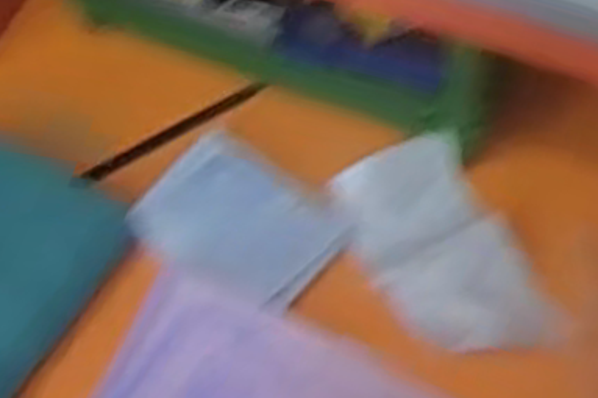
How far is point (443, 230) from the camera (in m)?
0.697
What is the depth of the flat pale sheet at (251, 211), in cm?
71.8
